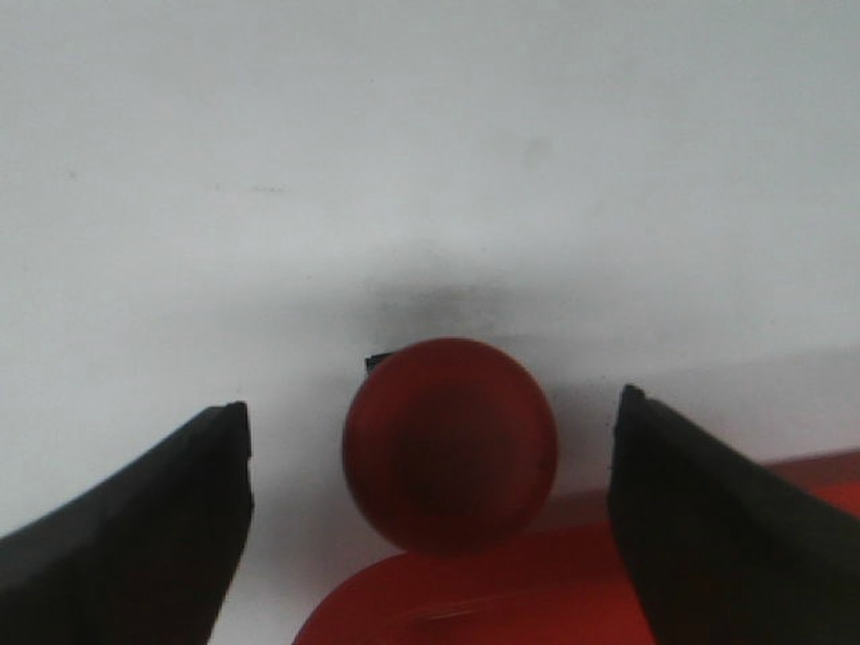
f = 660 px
(1) Any idea how wide the red button is?
a) 0.9 cm
b) 1.4 cm
c) 3.9 cm
d) 2.4 cm
Solution: c) 3.9 cm
(2) What is the distance between the camera and the red button?
a) 18.2 cm
b) 11.8 cm
c) 7.7 cm
Solution: b) 11.8 cm
